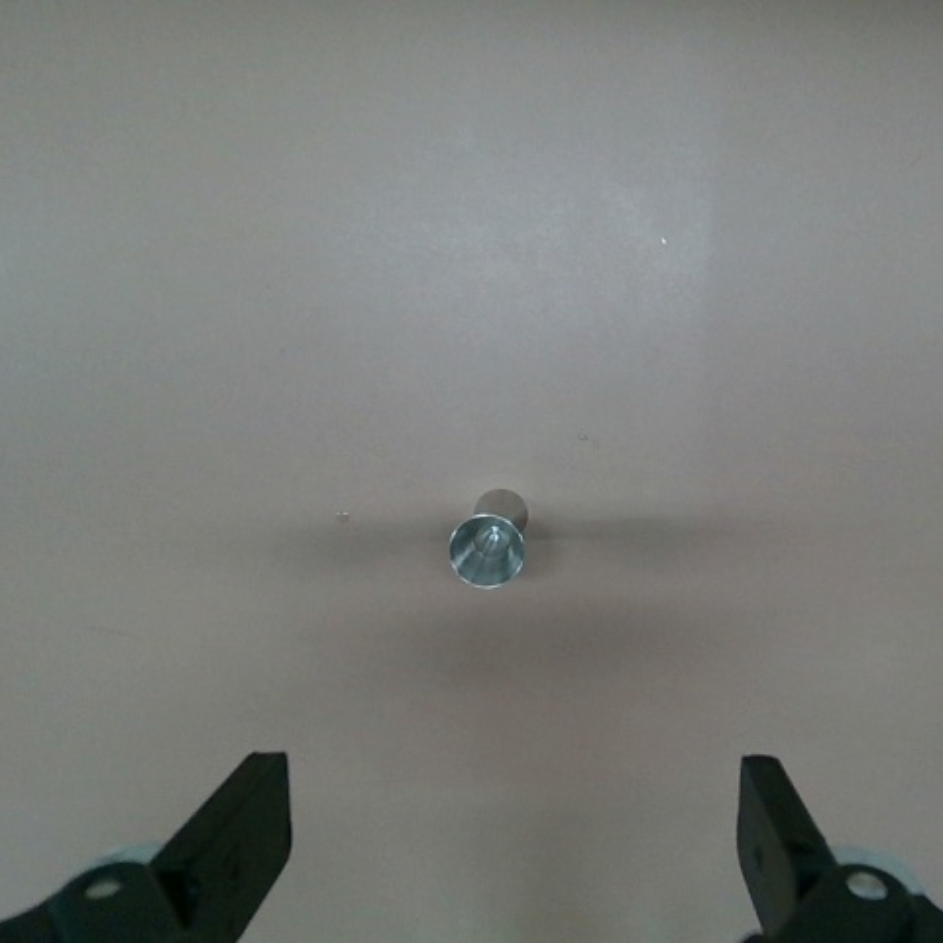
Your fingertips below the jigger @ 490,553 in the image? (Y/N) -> Y.
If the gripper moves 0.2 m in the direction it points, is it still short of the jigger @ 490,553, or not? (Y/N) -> Y.
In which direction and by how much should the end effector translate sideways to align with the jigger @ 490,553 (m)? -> 0.040 m to the left.
